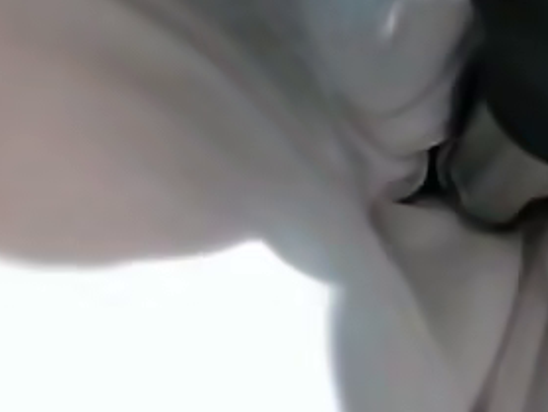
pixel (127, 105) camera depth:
9.2cm.
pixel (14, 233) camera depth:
8.5cm.
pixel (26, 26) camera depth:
8.9cm.
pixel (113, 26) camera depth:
9.3cm.
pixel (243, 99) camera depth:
9.9cm.
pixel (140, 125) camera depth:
9.2cm.
